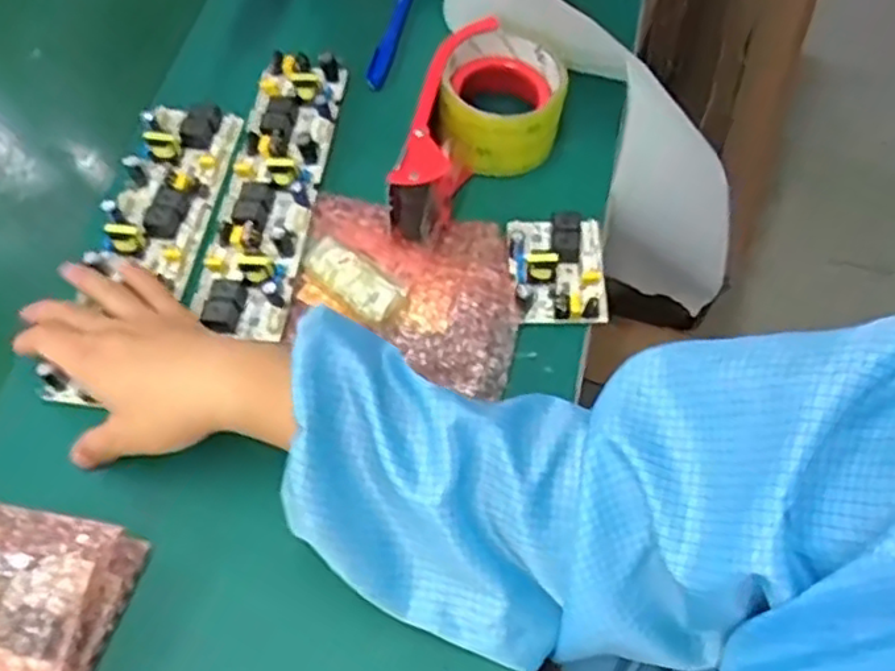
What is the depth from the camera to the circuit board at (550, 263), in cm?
50.9
